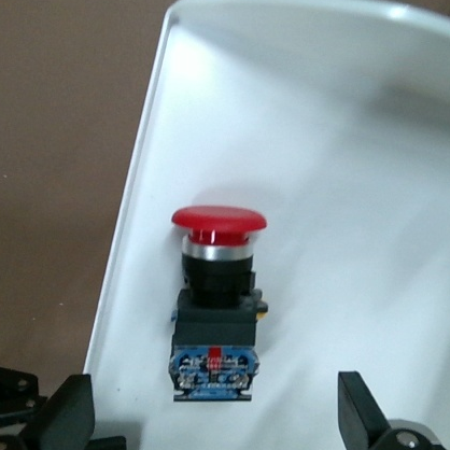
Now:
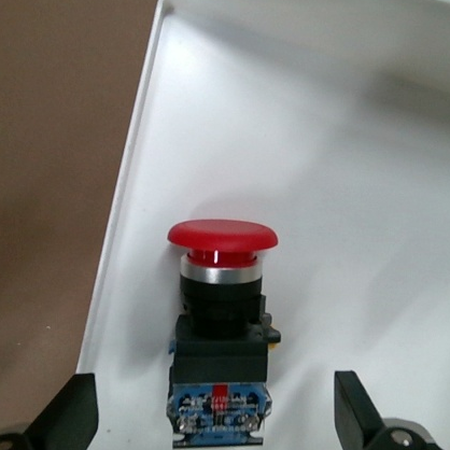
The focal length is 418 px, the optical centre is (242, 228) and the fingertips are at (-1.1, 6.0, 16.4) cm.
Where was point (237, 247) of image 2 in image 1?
[231, 228]
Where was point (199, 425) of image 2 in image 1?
[196, 382]
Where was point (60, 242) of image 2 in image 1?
[75, 224]
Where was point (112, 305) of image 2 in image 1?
[123, 278]
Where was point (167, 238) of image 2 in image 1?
[171, 220]
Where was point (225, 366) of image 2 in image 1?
[219, 331]
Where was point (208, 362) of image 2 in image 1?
[205, 327]
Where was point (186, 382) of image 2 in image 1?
[186, 344]
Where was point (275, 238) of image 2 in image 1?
[264, 221]
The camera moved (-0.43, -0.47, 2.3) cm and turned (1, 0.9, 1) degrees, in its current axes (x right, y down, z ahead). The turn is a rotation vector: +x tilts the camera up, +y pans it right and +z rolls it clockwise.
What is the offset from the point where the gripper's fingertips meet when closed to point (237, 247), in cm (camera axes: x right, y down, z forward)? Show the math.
Match in image 1: (231, 228)
Lens distortion: small, but there's too little parallax to triangulate reliably
Depth by eye ≈ 15.5 cm
Right of the camera = (x − centre x) × depth / focal length = (237 − 242) × 15.5 / 418 = -0.2 cm
Down from the camera = (y − centre y) × depth / focal length = (247 − 228) × 15.5 / 418 = 0.7 cm
Offset = (right, down, depth) − fingertips = (-0.2, 0.7, 15.5) − (-1.1, 6.0, 16.4) = (0.9, -5.3, -0.9) cm
Would closing now pinch that exact spot? no
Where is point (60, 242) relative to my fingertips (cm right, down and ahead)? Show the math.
Match in image 1: (75, 224)
Lens distortion: small
With the camera's turn undone = (75, 224) rotated by (-1, -0.9, -1) degrees = (67, 234)
Disparity in y = 234 − 242 = -8 px, too small to triangulate
Depth by eye ≈ 30.7 cm
Right of the camera = (x − centre x) × depth / focal length = (60 − 242) × 30.7 / 418 = -13.4 cm
Down from the camera = (y − centre y) × depth / focal length = (242 − 228) × 30.7 / 418 = 1.0 cm
Offset = (right, down, depth) − fingertips = (-13.4, 1.0, 30.7) − (-1.1, 6.0, 16.4) = (-12.3, -5.0, 14.3) cm
Would closing now pinch that exact spot? no
